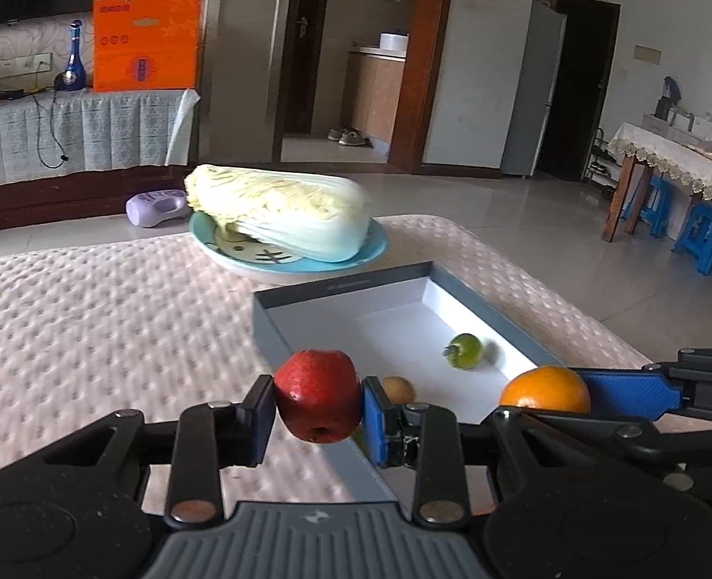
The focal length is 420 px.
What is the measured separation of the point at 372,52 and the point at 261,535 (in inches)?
136.27

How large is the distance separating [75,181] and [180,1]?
30.95 inches

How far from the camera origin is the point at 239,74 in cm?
178.1

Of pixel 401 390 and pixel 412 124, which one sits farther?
pixel 412 124

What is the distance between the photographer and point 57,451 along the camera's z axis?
0.068 metres

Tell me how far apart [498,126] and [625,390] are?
3.134 meters

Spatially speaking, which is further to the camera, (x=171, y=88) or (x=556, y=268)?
(x=556, y=268)

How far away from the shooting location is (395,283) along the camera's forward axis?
14.42 inches

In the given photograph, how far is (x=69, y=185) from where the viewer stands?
4.276ft

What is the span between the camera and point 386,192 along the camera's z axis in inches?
91.76

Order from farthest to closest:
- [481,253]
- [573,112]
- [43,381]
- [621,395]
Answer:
1. [573,112]
2. [481,253]
3. [43,381]
4. [621,395]

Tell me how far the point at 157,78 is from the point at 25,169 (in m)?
0.622

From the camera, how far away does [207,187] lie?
40.7 centimetres

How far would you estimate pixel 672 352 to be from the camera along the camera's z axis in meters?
1.423

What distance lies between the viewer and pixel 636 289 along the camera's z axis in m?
1.881

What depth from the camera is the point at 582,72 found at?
3.391 metres

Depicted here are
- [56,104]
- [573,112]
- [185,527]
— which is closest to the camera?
[185,527]

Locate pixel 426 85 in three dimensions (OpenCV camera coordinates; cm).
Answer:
(45.4, -124.9, 236.1)

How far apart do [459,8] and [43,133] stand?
2.371m

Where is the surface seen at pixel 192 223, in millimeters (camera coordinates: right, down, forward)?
(-162, -66, 393)

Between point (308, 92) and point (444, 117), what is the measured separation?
1269 mm

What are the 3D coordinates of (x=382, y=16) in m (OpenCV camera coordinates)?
(0.279, -2.362, 3.101)

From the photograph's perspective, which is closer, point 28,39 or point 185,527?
point 185,527
